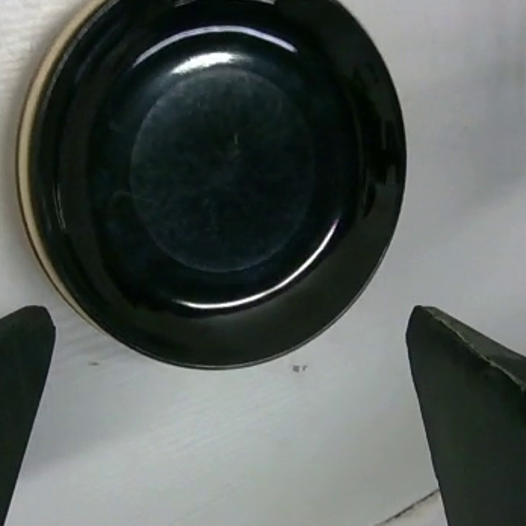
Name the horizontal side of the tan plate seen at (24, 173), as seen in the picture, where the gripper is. right
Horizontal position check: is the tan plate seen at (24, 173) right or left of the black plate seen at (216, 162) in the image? left
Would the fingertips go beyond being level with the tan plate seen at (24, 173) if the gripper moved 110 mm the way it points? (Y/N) Y
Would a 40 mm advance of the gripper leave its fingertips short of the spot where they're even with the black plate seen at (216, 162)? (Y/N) Y
